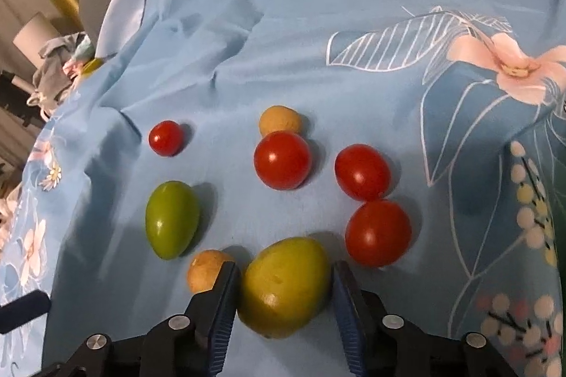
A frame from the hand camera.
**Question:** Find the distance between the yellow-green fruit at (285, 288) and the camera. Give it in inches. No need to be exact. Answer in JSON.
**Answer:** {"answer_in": 4}

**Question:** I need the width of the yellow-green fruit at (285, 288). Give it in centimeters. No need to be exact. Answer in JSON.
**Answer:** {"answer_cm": 3}

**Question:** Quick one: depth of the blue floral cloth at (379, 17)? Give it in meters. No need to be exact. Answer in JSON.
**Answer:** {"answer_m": 0.21}

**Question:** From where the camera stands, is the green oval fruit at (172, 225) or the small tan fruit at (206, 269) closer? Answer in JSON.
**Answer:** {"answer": "small tan fruit"}

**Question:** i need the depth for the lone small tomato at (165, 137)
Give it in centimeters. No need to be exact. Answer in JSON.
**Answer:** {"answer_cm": 20}

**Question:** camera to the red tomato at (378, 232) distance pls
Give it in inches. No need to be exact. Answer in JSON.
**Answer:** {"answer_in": 4}

